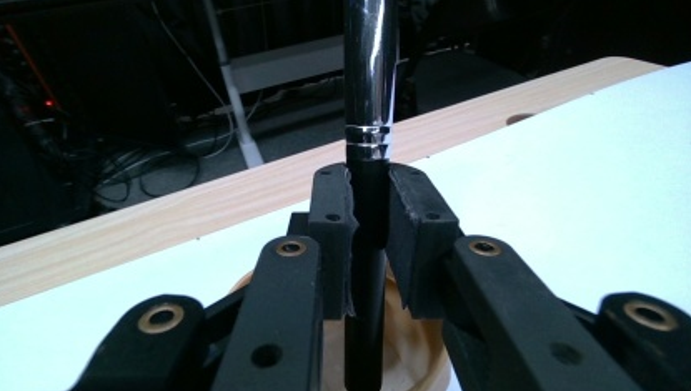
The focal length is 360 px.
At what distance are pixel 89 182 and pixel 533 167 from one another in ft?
5.185

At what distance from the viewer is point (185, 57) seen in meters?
1.490

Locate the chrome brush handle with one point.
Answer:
(370,70)

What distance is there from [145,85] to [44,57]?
13.61 inches

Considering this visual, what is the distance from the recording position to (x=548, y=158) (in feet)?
0.965

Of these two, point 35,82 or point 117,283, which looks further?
point 35,82

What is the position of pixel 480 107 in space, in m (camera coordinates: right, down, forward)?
(0.155, -0.102, 0.415)

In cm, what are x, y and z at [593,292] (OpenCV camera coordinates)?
(13.5, 5.3, 19.7)

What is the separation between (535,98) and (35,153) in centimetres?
131.6

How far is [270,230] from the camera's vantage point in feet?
0.828

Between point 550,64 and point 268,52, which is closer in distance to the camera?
point 550,64

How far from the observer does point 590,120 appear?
1.104 ft

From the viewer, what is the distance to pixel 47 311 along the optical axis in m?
0.221

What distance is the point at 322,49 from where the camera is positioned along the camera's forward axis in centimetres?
146.4

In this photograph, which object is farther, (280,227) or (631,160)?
(631,160)

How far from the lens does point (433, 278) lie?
7.8 cm

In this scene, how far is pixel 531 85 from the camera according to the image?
454mm

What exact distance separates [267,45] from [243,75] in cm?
15.4
